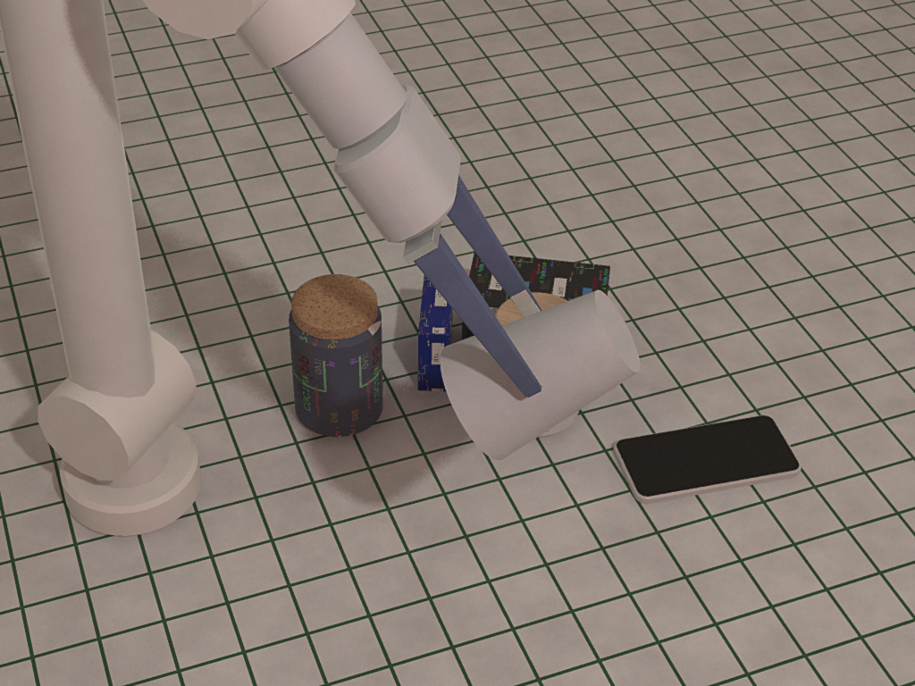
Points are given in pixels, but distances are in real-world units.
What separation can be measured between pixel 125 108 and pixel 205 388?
0.488 m

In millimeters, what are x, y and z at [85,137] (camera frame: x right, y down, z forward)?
(-247, -137, 977)

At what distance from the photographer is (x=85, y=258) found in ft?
3.413

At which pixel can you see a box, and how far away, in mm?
(432,337), 1299 mm

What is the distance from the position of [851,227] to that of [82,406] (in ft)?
2.740

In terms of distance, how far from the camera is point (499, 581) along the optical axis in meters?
1.179

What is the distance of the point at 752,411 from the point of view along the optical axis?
1333mm

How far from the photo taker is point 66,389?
44.52 inches

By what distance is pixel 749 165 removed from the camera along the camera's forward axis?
5.337 feet

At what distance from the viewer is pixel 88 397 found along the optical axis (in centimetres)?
112.2

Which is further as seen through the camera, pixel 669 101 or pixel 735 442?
pixel 669 101

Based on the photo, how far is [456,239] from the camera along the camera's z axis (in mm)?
1514

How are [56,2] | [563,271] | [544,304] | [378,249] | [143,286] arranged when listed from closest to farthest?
[56,2] → [143,286] → [544,304] → [563,271] → [378,249]

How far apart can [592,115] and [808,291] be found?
368 mm

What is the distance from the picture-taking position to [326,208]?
1.550 meters

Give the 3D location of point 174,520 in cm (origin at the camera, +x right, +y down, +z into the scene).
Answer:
(-23.3, 14.6, 121.4)

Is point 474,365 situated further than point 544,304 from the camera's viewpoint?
No

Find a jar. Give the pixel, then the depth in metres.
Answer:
[336, 355], 1.225 metres

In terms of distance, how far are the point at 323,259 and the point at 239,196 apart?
14.4cm
